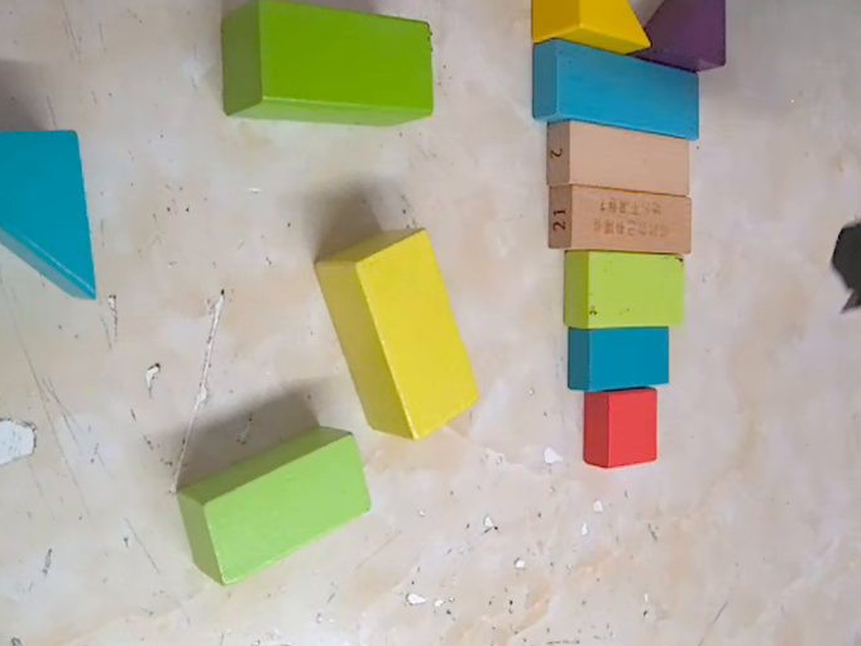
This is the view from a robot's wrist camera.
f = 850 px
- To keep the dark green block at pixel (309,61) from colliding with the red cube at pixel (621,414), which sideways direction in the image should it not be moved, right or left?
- right
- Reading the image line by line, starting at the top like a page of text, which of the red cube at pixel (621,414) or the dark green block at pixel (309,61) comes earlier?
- the dark green block
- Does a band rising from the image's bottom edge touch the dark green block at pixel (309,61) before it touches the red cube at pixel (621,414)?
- no
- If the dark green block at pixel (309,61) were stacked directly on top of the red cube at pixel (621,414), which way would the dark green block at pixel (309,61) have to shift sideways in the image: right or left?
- right
